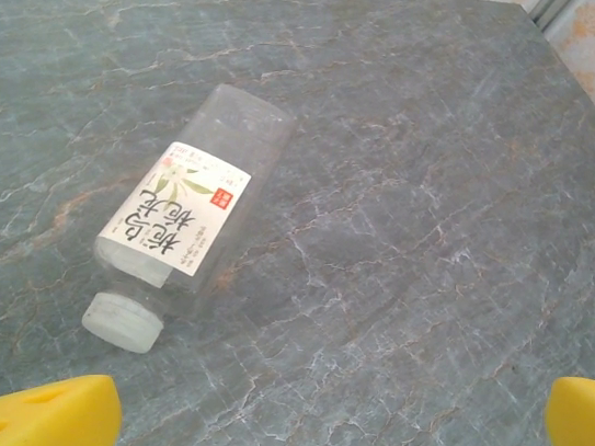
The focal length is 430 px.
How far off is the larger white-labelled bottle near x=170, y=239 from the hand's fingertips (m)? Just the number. 0.181
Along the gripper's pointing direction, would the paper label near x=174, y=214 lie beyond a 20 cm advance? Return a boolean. False
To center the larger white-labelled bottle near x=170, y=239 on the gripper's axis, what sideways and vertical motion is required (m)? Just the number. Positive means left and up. [+0.093, -0.036]
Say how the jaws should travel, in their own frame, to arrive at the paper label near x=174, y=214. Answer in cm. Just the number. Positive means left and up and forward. [+9.4, -2.7, +16.5]
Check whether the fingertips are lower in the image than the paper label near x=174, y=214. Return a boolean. True
